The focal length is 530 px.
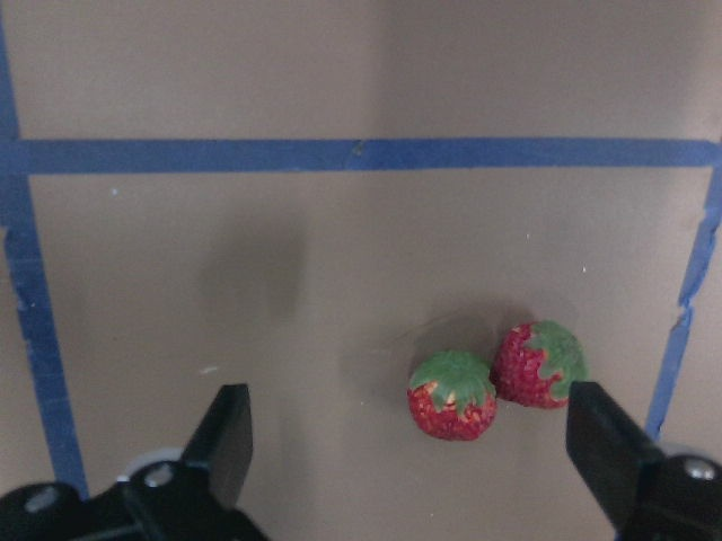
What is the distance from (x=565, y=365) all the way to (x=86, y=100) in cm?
16.7

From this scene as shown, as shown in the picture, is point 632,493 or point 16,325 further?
point 16,325

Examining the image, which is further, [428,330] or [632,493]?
[428,330]

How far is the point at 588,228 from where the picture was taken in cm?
19.2

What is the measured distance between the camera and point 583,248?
195mm

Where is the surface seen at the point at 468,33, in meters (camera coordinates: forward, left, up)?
(0.159, -0.030, 0.071)

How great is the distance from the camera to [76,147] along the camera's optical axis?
0.148 meters

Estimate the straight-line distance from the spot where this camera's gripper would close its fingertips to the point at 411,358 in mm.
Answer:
38

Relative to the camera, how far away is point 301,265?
0.572 ft

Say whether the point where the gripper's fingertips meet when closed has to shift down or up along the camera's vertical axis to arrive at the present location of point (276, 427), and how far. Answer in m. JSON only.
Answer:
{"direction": "down", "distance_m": 0.020}

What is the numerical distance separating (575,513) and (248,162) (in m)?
0.217

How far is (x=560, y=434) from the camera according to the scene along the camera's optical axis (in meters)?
0.226

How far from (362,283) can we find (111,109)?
0.092 m

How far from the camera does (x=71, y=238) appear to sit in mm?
157

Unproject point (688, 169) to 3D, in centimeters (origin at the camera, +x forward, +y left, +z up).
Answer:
(19.1, -11.6, 3.6)

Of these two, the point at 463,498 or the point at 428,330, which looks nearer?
the point at 428,330

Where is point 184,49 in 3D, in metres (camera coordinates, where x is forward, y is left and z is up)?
(0.145, 0.051, 0.061)

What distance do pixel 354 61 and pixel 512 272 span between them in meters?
0.092

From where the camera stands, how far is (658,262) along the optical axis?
20.4 centimetres

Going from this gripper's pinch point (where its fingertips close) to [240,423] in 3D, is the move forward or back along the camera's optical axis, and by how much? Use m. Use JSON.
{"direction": "back", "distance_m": 0.026}

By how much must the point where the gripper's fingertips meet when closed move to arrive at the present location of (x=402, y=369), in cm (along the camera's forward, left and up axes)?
(3.8, -0.1, 0.1)

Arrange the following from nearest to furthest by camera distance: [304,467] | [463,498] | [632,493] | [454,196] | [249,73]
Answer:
[632,493]
[249,73]
[454,196]
[304,467]
[463,498]

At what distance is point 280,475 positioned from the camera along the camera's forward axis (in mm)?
203

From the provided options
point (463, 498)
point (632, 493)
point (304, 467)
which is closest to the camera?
point (632, 493)

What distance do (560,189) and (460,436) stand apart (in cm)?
9.2

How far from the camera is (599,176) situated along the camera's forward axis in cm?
18.5

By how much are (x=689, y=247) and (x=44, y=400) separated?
23.9 centimetres
